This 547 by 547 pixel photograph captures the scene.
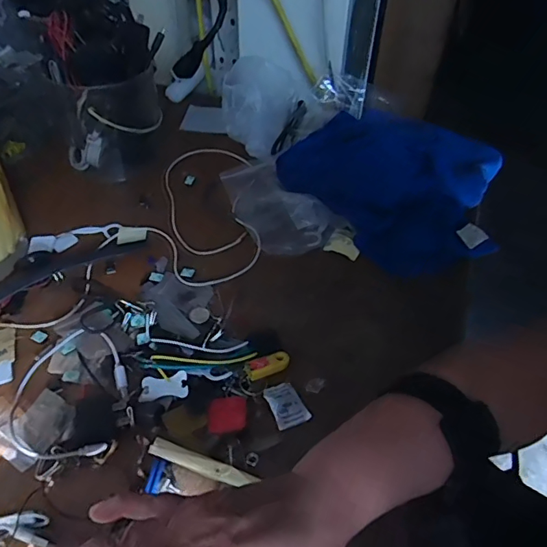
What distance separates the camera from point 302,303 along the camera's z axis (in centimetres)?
48.5

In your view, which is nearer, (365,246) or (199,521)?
(199,521)

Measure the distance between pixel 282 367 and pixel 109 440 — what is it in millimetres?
151

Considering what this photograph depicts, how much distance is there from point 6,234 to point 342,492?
0.424 meters

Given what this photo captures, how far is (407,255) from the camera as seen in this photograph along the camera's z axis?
50.2cm

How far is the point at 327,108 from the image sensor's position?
2.199 ft

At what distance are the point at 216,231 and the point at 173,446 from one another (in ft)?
0.830

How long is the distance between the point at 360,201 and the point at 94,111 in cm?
30.6

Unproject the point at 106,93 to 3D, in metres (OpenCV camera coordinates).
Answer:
(-0.183, -0.198, 0.539)

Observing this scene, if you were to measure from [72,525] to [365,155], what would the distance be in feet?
1.507

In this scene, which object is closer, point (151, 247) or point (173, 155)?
point (151, 247)

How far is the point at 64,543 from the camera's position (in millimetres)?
336

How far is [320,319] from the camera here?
47.3 centimetres

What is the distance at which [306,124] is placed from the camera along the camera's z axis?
0.646 m

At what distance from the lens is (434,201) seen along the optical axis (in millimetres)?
531

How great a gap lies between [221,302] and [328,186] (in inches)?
6.92

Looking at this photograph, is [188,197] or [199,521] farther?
[188,197]

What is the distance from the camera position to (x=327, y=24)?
0.630 meters

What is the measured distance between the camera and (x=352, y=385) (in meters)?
0.421

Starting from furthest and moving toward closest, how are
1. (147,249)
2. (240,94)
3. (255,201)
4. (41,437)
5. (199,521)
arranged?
(240,94)
(255,201)
(147,249)
(41,437)
(199,521)

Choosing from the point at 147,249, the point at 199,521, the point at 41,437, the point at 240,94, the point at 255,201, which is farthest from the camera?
the point at 240,94

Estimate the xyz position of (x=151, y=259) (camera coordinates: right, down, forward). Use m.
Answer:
(-0.128, -0.015, 0.515)

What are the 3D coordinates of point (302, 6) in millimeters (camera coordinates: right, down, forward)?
(38, -341, 626)
